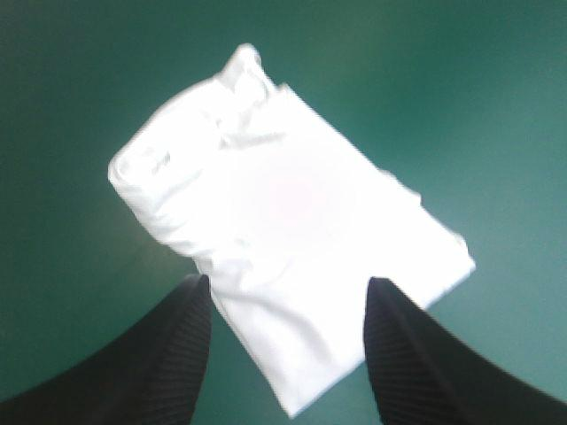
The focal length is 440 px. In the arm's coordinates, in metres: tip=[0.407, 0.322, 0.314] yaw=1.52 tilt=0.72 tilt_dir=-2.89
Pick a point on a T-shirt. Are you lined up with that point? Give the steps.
T-shirt: at (283, 221)
Where the gripper would land, going straight down: (354, 327)
Gap right in the picture ≈ -0.053 m
Gap up in the picture ≈ 0.080 m
Picture right, in the arm's axes = (cos(yaw), sin(yaw)) = (cos(1.52), sin(1.52)) = (0.051, 0.999)
Picture up, in the arm's axes = (-sin(yaw), cos(yaw)) = (-0.999, 0.051)
Move = gap right × picture right + gap up × picture up = -0.053 × (0.051, 0.999) + 0.080 × (-0.999, 0.051) = (-0.083, -0.049) m
New position = tip + move = (0.407, 0.322) + (-0.083, -0.049) = (0.324, 0.273) m
Distance to move = √((-0.083)² + (-0.049)²) = 0.096 m
Lined up (within 0.02 m)? 0.096 ≥ 0.02, so no
